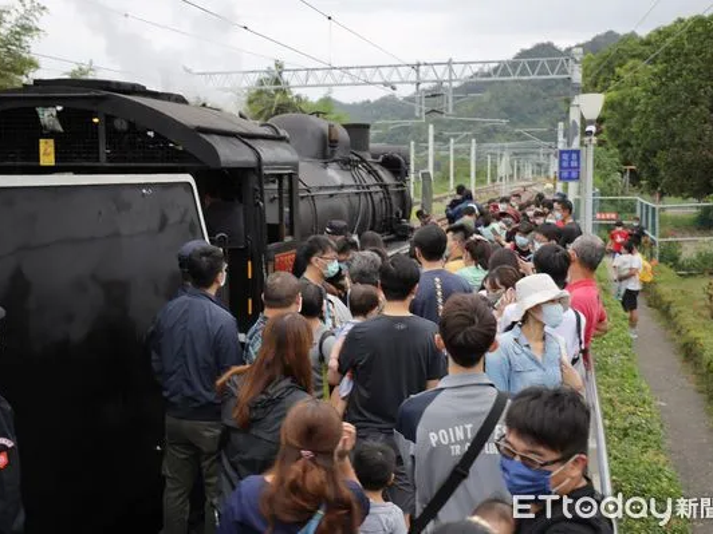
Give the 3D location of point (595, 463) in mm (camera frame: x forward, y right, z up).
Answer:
(4385, 1296, -1067)

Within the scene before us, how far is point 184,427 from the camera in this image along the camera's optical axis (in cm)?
451

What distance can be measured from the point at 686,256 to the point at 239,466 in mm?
20967

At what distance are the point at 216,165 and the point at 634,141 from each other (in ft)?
120

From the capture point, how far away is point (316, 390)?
4.55 metres

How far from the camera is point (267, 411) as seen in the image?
11.2 feet

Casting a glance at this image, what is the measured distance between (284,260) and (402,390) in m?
3.87

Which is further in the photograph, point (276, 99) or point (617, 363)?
point (276, 99)

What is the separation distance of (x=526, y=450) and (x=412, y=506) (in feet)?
5.16

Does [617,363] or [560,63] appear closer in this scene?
[617,363]

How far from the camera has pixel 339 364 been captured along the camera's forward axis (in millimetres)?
3994

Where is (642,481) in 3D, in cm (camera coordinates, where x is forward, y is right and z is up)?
(557, 197, -148)

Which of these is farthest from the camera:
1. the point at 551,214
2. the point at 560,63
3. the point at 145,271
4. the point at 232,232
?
the point at 560,63

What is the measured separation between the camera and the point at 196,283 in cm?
459

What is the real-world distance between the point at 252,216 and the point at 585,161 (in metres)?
6.12

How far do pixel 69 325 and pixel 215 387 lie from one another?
852mm

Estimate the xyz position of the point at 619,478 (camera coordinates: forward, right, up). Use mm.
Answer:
(5601, 1822, -1465)

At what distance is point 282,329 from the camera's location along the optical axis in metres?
3.43

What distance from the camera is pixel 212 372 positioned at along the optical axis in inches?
177

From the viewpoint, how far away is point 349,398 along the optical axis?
13.2 ft

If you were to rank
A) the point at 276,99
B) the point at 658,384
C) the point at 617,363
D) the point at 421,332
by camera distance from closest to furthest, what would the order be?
the point at 421,332 → the point at 617,363 → the point at 658,384 → the point at 276,99

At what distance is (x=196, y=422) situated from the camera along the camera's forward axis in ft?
14.8

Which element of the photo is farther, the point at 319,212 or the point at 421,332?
the point at 319,212
